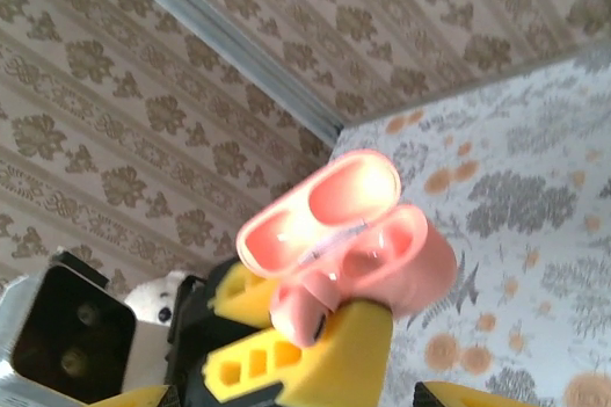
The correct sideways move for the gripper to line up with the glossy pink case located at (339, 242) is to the right.
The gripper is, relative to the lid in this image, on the left.
